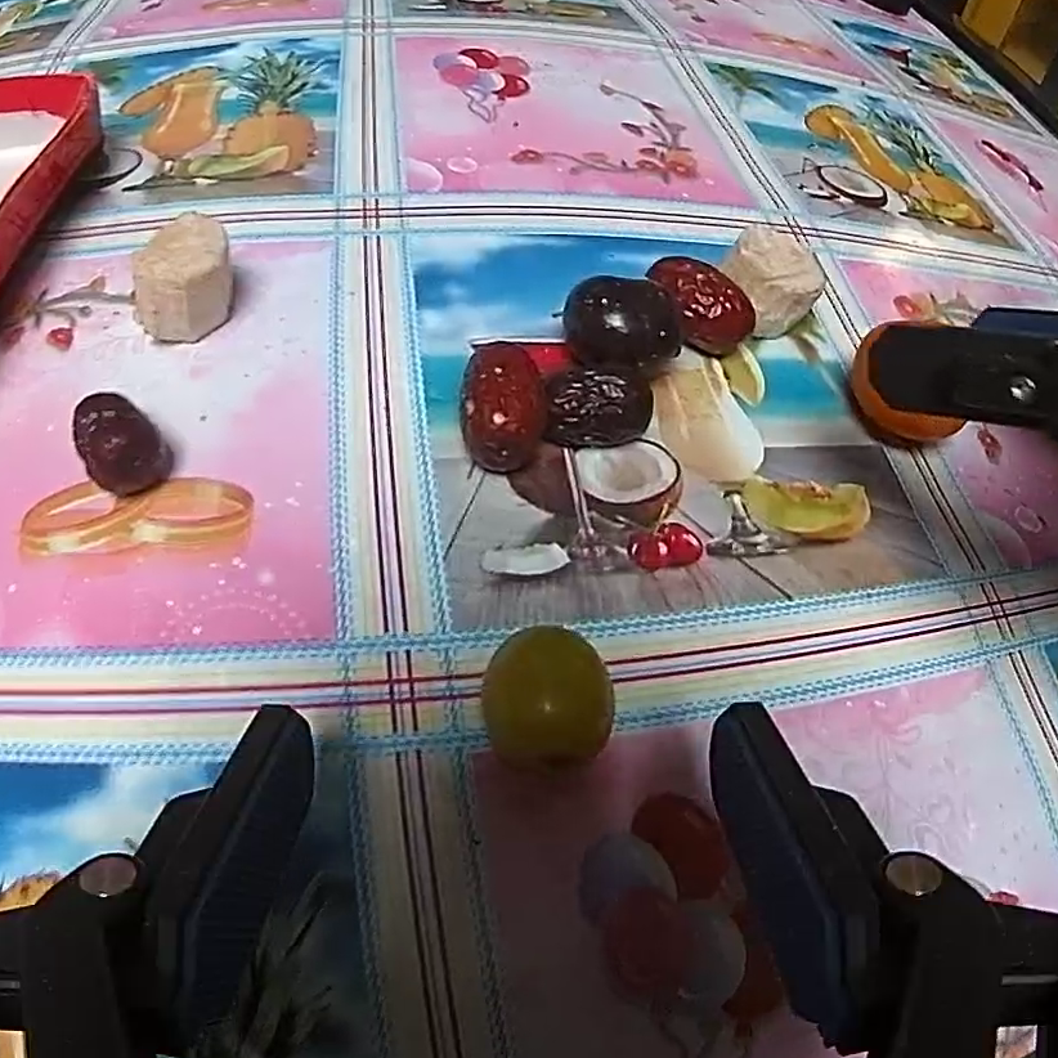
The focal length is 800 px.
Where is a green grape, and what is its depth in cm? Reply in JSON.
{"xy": [546, 694], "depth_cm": 12.9}
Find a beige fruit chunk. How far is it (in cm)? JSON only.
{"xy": [180, 270], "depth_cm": 17.1}
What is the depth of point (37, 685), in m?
0.134
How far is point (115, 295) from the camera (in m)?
0.195
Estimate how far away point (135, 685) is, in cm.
13.8
